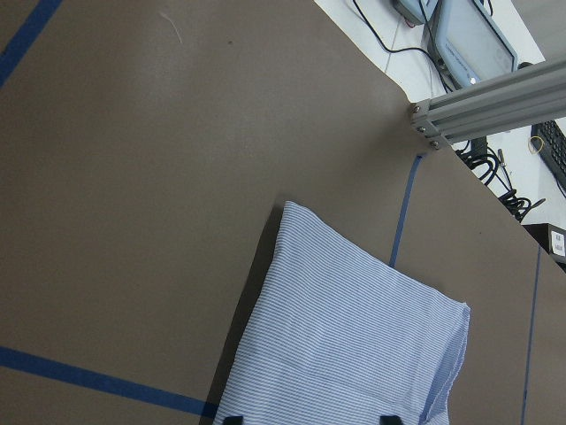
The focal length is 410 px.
- Measure the straight-line distance from point (531, 120) to the aluminium post at (495, 97).
A. 5.2 cm
B. 2.8 cm
- A.
- The aluminium post at (495, 97) is less than 75 cm from camera, true?
A. Yes
B. No
- A.
- Depth of point (297, 14) from the viewer?
A. 13.7 cm
B. 28.7 cm
C. 41.6 cm
D. 19.8 cm
- C.
- I want to know how far point (155, 90) is from point (297, 14).
A. 18.8 cm
B. 10.4 cm
- A.
